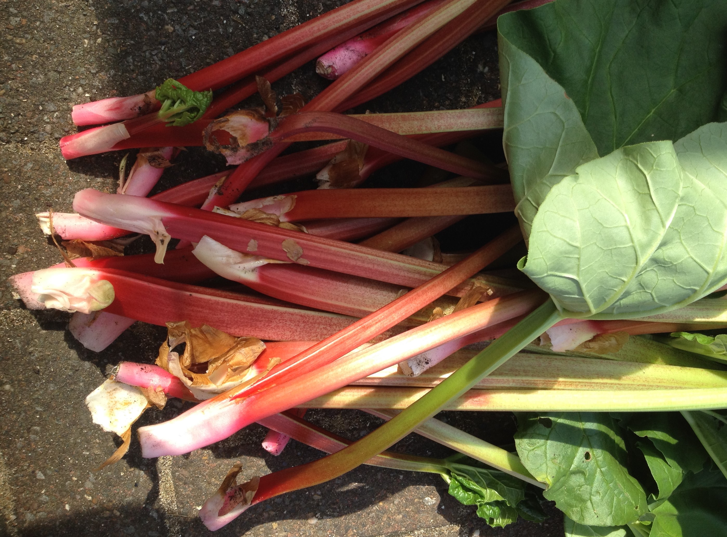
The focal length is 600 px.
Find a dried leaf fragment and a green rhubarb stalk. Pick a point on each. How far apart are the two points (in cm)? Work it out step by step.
Dried leaf fragment: at (210, 359), depth ≈ 40.7 cm
Green rhubarb stalk: at (418, 406), depth ≈ 39.0 cm
Difference in the image plane ≈ 14.2 cm
Depth difference = 40.7 - 39.0 = 1.7 cm
Distance = sqrt(difference in the image plane^2 + depth difference^2) = sqrt(14.2^2 + 1.7^2) = 14.3 cm
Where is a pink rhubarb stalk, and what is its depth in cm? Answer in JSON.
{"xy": [255, 240], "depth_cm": 39.0}
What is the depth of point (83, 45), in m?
0.432
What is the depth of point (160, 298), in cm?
41.1
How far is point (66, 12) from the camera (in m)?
0.429
